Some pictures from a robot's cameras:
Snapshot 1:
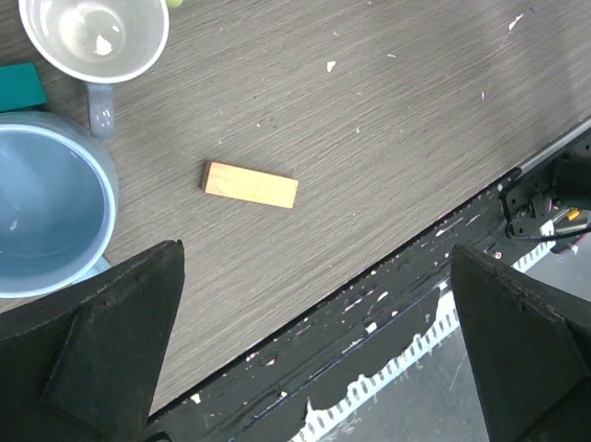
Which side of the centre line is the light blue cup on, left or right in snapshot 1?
left
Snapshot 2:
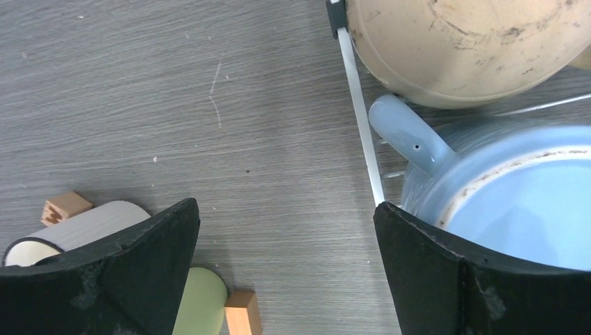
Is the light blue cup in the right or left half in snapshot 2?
right
